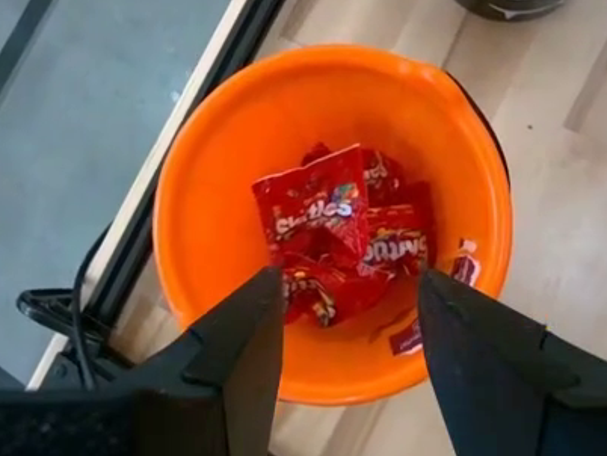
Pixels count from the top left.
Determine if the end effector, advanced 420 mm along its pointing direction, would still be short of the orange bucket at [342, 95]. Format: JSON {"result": false}
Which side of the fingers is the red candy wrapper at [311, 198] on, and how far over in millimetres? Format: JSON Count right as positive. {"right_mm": -9}
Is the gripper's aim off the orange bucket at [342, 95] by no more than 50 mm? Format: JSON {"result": true}
